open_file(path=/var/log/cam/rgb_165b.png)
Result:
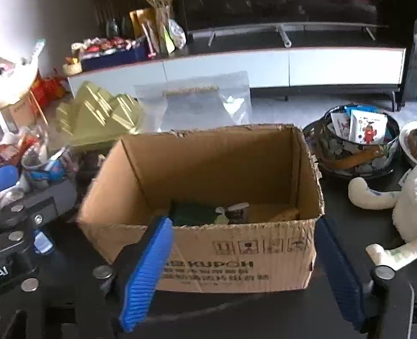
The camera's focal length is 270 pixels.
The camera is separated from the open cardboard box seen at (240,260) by 24.6 cm.
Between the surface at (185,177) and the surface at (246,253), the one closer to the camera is the surface at (246,253).
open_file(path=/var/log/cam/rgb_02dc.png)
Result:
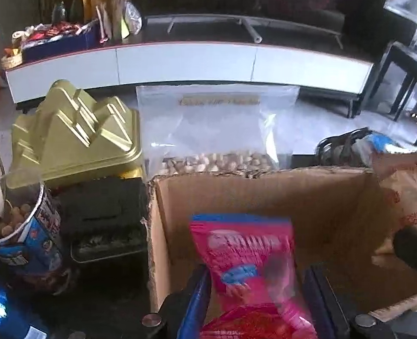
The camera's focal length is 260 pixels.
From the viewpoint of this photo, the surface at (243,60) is 116.1 cm away.
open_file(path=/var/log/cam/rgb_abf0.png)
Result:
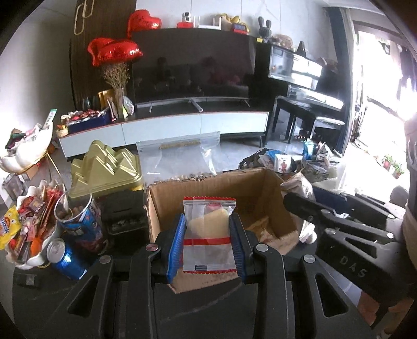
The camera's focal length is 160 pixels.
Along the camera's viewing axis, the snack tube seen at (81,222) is 21.1 cm out.
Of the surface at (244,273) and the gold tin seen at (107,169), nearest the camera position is the surface at (244,273).
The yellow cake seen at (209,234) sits 11.3 cm from the camera.
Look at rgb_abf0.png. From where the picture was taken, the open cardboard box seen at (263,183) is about 32.3 cm away.
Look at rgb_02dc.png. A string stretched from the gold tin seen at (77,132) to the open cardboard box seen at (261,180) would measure 22.5 cm.
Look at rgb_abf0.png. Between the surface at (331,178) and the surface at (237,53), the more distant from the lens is the surface at (237,53).
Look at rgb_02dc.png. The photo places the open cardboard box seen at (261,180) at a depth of 22.5 cm.
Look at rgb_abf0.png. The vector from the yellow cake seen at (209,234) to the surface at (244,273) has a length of 5.2 cm.
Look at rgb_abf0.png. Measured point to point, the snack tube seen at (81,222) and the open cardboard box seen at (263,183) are 36.5 cm apart.
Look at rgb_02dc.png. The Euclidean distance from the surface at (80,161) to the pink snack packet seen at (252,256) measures 26.6 cm.
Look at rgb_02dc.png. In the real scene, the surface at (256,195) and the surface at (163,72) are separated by 108.4 cm, point to point.
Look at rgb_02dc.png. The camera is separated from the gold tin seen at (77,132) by 29.2 cm.
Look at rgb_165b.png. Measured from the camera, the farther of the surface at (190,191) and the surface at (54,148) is the surface at (54,148).
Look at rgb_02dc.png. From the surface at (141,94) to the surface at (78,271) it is 23.0 cm.
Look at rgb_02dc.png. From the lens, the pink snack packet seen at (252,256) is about 11.4 cm away.
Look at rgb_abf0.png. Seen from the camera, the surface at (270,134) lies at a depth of 156.4 cm.
